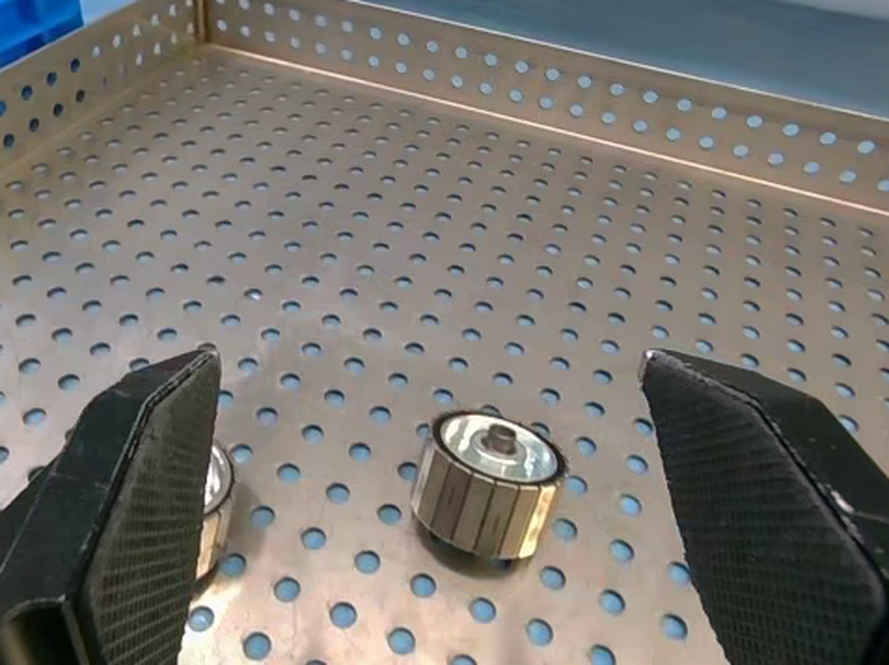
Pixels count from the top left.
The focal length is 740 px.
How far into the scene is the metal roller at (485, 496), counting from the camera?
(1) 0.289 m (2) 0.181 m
2

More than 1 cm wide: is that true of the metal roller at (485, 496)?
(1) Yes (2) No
1

